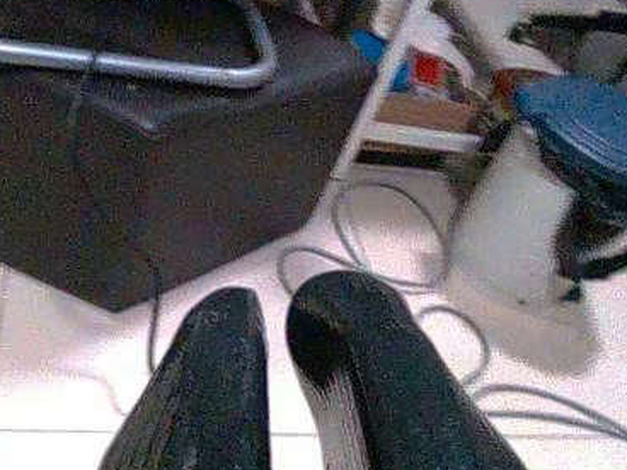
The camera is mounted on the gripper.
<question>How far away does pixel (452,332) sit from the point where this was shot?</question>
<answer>109.7 cm</answer>
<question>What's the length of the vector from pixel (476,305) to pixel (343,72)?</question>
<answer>46.2 cm</answer>
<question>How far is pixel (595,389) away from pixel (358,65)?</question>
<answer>61.4 cm</answer>
